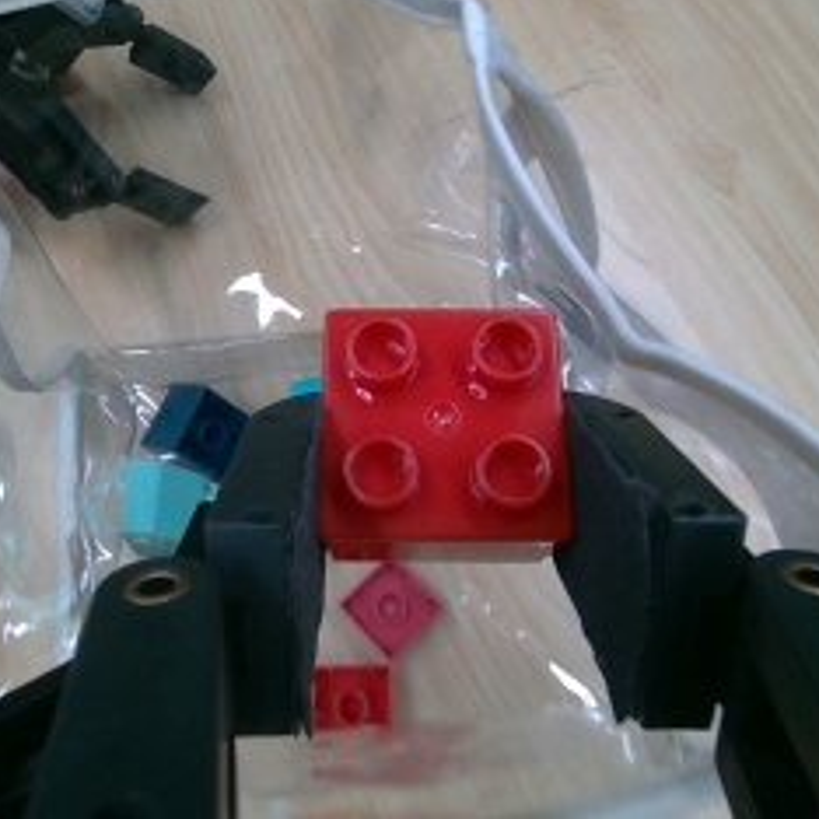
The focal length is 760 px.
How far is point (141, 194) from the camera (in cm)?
35.8
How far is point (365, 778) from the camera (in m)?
0.299
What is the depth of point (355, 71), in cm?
42.1
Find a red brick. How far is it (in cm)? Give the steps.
Location: (442, 432)
Edges: (446, 309), (446, 544)
Apparent span = 544 - 309 = 235 px
Physical span ~ 3.1 cm
Depth = focal length * physical span / apparent span = 760 * 3.1 / 235 = 10.0 cm
